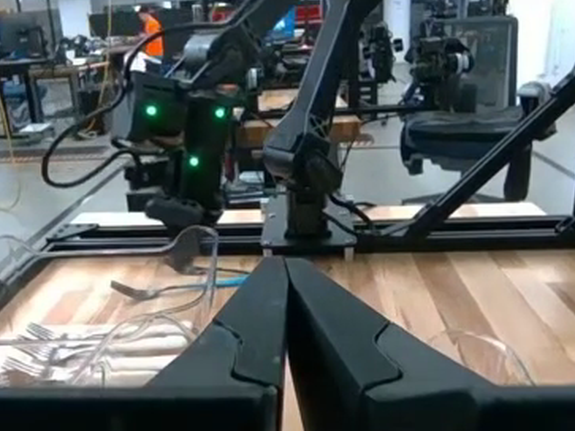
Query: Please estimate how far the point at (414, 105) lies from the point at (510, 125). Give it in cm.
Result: My estimate is 94.6 cm.
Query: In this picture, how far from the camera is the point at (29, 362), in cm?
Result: Roughly 46.7 cm.
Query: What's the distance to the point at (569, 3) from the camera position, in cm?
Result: 441.3 cm.
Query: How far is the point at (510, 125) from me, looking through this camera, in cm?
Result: Maybe 266.1 cm.
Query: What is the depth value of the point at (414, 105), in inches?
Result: That's 77.4 in.
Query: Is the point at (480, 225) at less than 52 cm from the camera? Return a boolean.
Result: False
